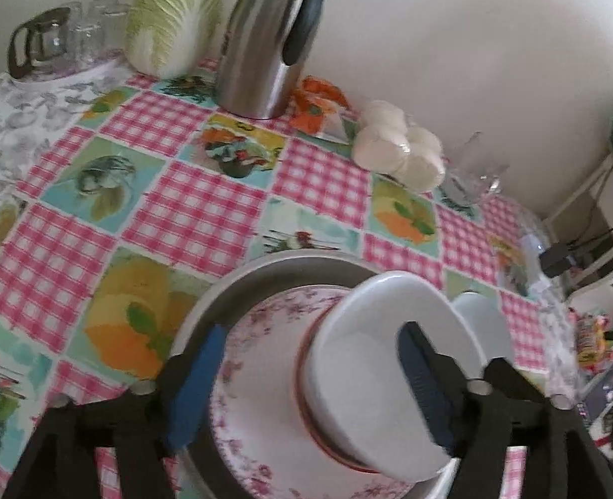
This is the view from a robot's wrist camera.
lens-to-pixel (150, 42) distance: 328 mm
further back: pixel (232, 365) or pixel (215, 204): Pixel (215, 204)
distance camera to pixel (231, 197): 330 mm
depth reading for pixel (474, 315): 312 mm
pixel (557, 161) observed depth: 542 mm
pixel (75, 303) distance to camera: 210 mm
